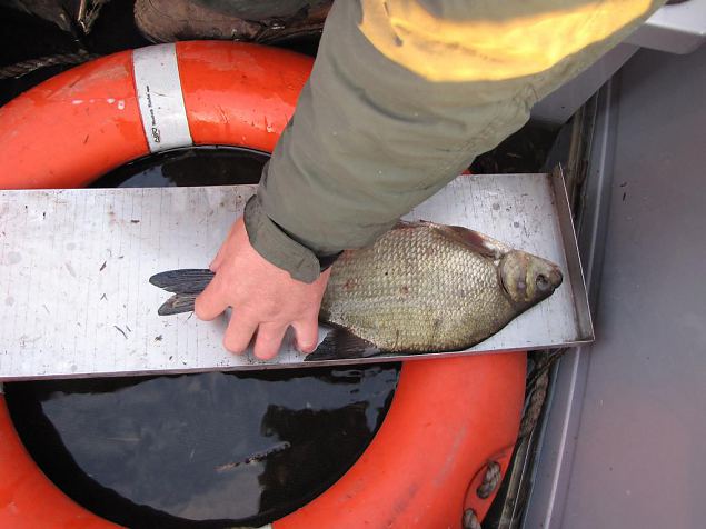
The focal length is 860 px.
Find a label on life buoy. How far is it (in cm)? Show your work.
Location: (160, 97)
Edge pixels: (151, 46), (170, 148)
Size in pixels = √((170 − 151)² + (148 − 46)²) = 104 px
Actual size ≈ 11.5 cm
Depth = focal length × actual size / size in pixels = 860 × 11.5 / 104 = 95.1 cm
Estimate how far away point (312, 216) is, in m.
0.662
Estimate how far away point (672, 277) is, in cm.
85.4
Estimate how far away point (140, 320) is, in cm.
90.2
